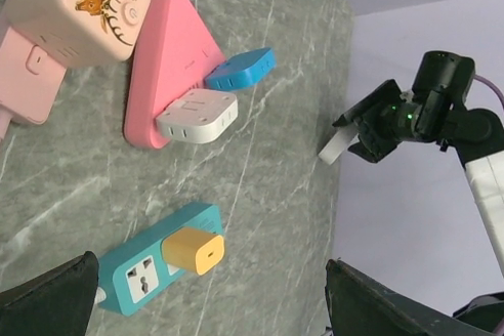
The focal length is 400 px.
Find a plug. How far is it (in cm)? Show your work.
Position in the image: (199, 116)
Edge pixels: (158, 116), (237, 116)
Size in pixels = 237 - 158 = 79 px
True size: about 6.7 cm
Depth = focal length * true size / size in pixels = 400 * 6.7 / 79 = 33.9 cm
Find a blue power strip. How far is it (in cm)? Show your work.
Position in the image: (135, 273)
Edge pixels: (140, 232), (176, 279)
Size in pixels = sqrt((176 - 140)^2 + (279 - 232)^2) = 59 px
True size: about 5.7 cm
Depth = focal length * true size / size in pixels = 400 * 5.7 / 59 = 38.6 cm
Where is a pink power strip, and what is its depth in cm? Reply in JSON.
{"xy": [178, 52], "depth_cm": 35.1}
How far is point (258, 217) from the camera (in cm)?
59.0
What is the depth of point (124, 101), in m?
0.36
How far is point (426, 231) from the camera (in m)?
0.81
